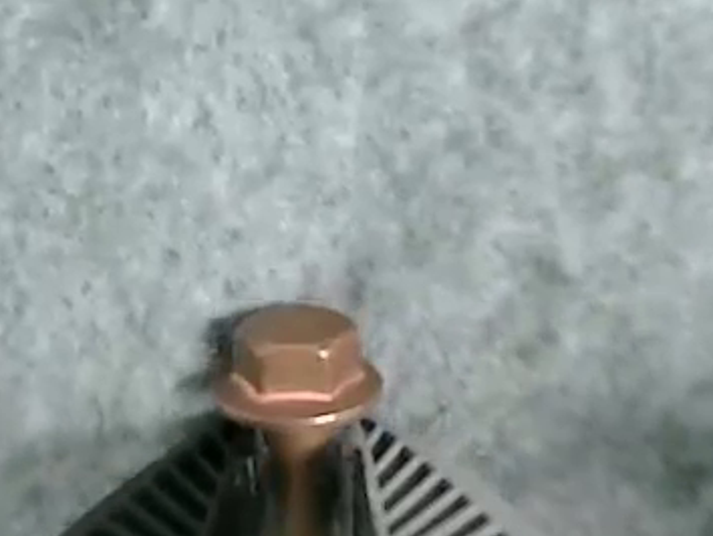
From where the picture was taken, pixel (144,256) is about 11.5cm away.
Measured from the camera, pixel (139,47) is 10.8cm away.
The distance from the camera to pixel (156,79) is 10.9cm.
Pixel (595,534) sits 11.8cm from the camera.
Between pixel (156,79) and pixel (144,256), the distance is 2.2cm.
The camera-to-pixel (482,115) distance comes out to 10.6cm.
